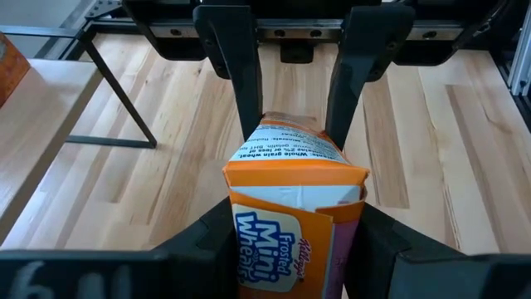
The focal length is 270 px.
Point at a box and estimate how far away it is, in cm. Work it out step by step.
Position in the image: (295, 182)
Edge pixels: (231, 205), (362, 205)
Span in pixels = 362 - 231 = 131 px
True span: about 3.5 cm
Depth = focal length * true span / span in pixels = 270 * 3.5 / 131 = 7.2 cm
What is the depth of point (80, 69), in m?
0.251
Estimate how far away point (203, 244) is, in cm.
6.1
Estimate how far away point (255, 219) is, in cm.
7.0
